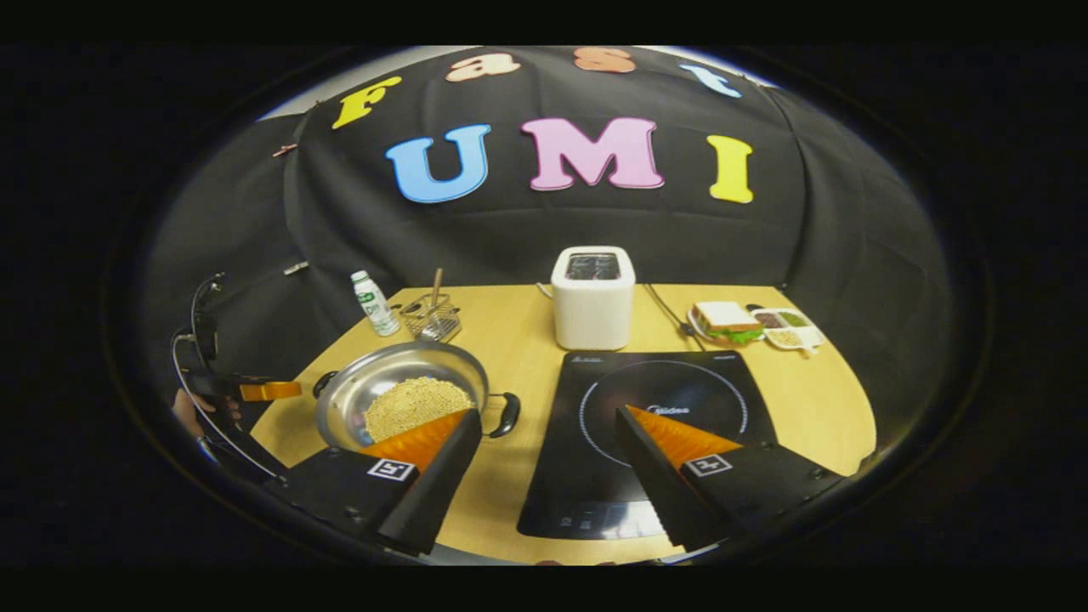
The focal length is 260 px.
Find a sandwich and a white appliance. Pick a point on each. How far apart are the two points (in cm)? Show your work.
Sandwich: pixel (723, 320), depth: about 36.1 cm
White appliance: pixel (591, 273), depth: about 37.5 cm
Difference across the image: about 25.2 cm
Depth difference = 37.5 - 36.1 = 1.4 cm
Total distance = sqrt(difference across the image^2 + depth difference^2) = sqrt(25.2^2 + 1.4^2) = 25.2 cm
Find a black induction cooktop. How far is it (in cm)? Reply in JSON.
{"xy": [587, 504], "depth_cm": 16.6}
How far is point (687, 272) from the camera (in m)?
0.684
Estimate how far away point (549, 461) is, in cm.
21.8
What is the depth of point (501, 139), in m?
0.485
